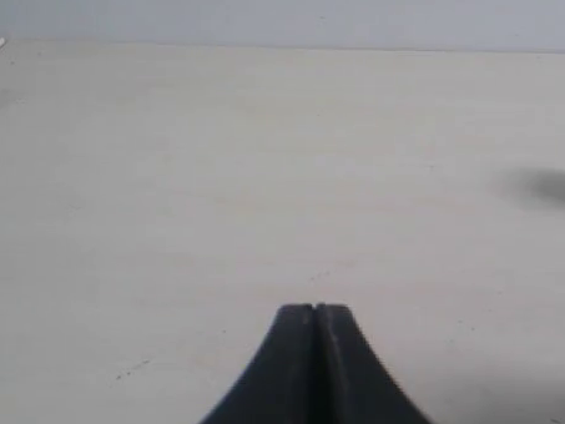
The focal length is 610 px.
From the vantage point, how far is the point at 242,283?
37.7 cm

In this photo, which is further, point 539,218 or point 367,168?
point 367,168

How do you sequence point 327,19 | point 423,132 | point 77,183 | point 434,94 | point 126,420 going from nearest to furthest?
1. point 126,420
2. point 77,183
3. point 423,132
4. point 434,94
5. point 327,19

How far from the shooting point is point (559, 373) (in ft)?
1.041

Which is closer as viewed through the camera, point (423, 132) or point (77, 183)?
point (77, 183)

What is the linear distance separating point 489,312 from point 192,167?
24.6cm

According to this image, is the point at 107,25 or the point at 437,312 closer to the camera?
the point at 437,312

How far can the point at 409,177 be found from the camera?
460 mm

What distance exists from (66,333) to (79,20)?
0.435m

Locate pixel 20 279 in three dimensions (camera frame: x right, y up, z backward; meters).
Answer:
(-0.159, -0.041, -0.387)

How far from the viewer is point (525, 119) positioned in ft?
1.724

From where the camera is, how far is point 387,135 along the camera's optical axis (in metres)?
0.510

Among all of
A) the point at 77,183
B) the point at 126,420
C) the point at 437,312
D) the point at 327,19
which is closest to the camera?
the point at 126,420

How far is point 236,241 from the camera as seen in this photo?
40.8 cm

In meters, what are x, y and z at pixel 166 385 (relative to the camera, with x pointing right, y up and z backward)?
(-0.059, -0.088, -0.321)

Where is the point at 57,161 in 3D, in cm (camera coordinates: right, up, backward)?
(-17.5, 4.0, -49.1)

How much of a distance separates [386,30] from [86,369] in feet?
1.531

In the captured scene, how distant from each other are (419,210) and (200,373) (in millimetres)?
192

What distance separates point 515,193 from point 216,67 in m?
0.328

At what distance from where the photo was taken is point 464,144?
497 mm

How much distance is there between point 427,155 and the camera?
485 mm

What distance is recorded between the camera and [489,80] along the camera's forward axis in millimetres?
586

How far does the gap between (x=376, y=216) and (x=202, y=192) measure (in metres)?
0.128
